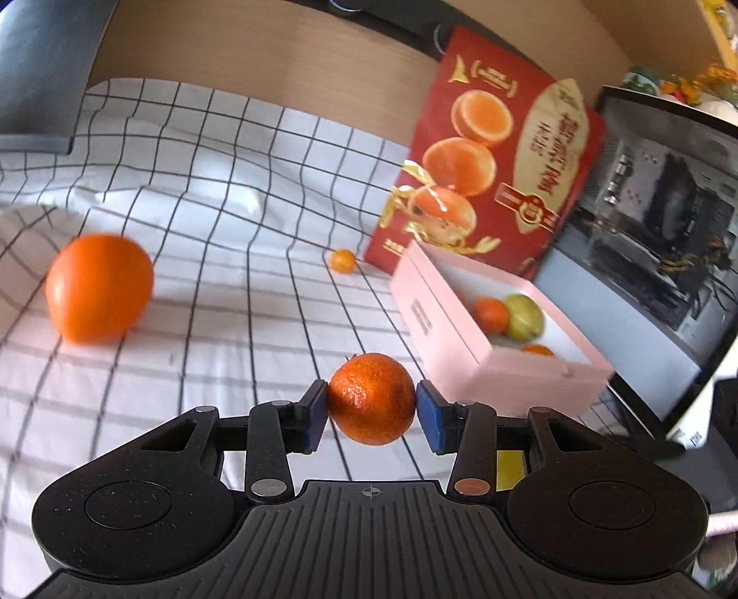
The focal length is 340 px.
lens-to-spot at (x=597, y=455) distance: 6.1cm
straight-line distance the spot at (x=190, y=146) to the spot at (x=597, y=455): 41.7cm
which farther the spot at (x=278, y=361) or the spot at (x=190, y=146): the spot at (x=190, y=146)
